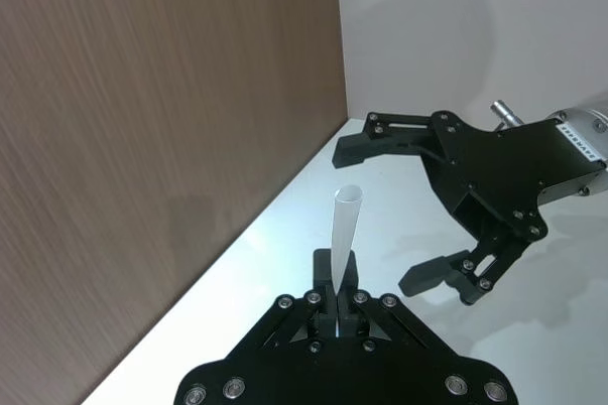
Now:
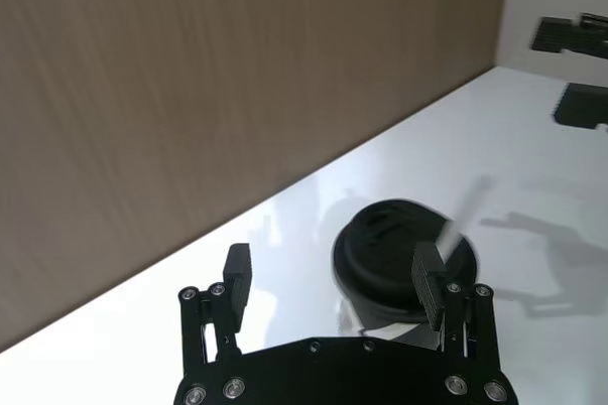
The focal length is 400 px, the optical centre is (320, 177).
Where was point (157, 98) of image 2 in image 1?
[9, 292]
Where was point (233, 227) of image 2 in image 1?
[125, 369]
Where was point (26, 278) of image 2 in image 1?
out of view
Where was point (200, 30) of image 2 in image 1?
[43, 213]
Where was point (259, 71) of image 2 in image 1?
[117, 221]
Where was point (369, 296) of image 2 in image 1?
out of view
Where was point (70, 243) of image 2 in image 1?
out of view
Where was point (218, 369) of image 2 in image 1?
on the gripper
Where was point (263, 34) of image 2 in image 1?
[113, 189]
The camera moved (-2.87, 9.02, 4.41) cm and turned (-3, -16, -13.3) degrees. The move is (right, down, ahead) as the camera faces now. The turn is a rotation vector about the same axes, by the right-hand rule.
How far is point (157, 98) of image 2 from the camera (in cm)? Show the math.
Same point in image 1: (9, 292)
Lens distortion: small
With the camera's turn undone = (9, 292) rotated by (3, 16, 13.3) degrees = (148, 203)
Shift in y = 203 - 98 = 105 px
Pixels from centre = 203 - 177 = 26 px
Depth = (focal length * move down - pixels from centre * move ahead) / shift = (400 * 9.02 - 26 * 4.41) / 105 = (3608 - 114.66) / 105 = 3493.34 / 105 = 33.3 cm
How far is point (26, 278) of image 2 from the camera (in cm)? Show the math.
Same point in image 1: out of view, so can't triangulate
Depth by eye ~ 32.6 cm
